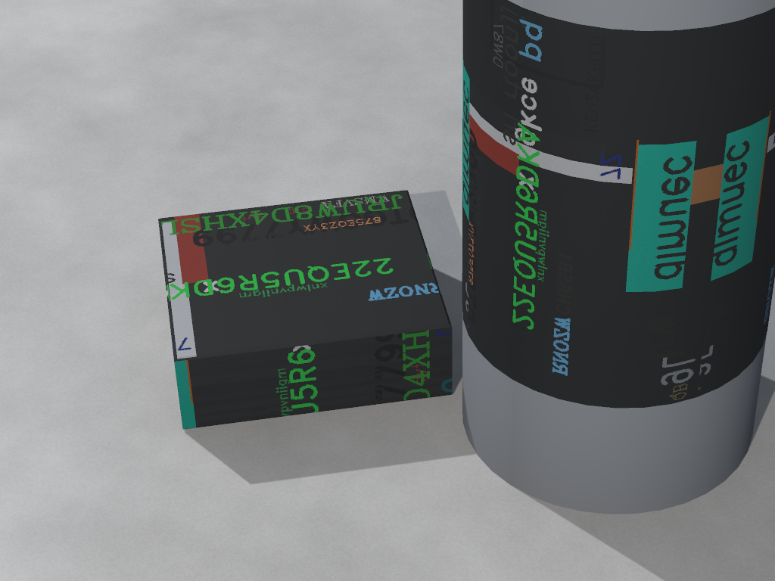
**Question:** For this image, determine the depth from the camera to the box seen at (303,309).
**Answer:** 527 mm

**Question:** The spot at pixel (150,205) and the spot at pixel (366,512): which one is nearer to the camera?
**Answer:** The spot at pixel (366,512)

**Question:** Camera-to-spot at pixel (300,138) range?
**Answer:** 657 mm

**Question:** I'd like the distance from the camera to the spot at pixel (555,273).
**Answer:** 449 mm

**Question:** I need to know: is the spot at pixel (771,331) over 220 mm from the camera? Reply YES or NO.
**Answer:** YES

